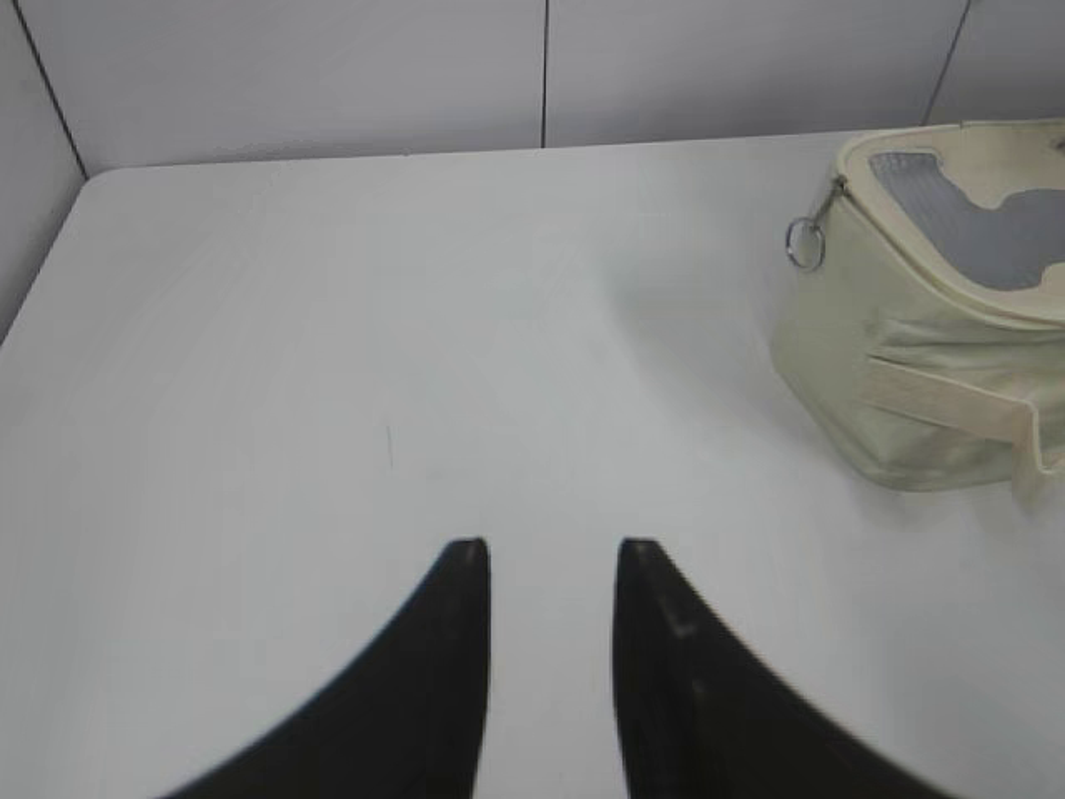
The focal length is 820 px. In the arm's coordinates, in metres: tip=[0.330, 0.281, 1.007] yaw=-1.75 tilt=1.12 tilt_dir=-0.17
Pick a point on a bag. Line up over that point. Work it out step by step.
Bag: pixel (931, 333)
Going straight down, the gripper lands: below the picture
Error right in the picture ≈ 0.170 m
Error up in the picture ≈ 0.207 m
Picture right, in the arm's axes = (cos(yaw), sin(yaw)) = (cos(-1.75), sin(-1.75)) = (-0.178, -0.984)
Picture up, in the arm's axes = (-sin(yaw), cos(yaw)) = (0.984, -0.178)
Move = error right * picture right + error up * picture up = 0.170 * (-0.178, -0.984) + 0.207 * (0.984, -0.178) = (0.173, -0.204) m
Goal = tip + move = (0.330, 0.281) + (0.173, -0.204) = (0.503, 0.077) m
Length of the move = sqrt(0.173^2 + (-0.204)^2) = 0.267 m
Lined up before moving (within 0.02 m)? 0.267 >= 0.02, so no
